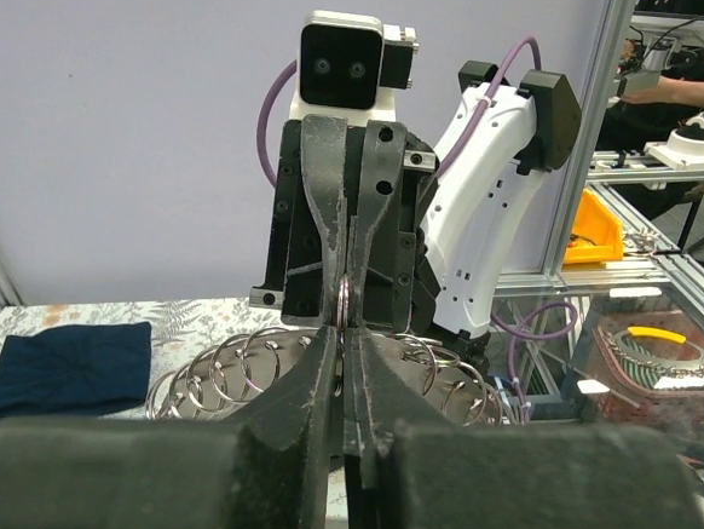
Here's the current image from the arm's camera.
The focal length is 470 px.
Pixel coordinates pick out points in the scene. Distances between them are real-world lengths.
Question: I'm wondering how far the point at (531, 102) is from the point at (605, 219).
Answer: around 61.1 centimetres

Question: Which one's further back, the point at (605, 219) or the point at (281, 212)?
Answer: the point at (605, 219)

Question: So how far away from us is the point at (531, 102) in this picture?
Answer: around 40.2 centimetres

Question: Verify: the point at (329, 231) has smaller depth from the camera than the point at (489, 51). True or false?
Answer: true

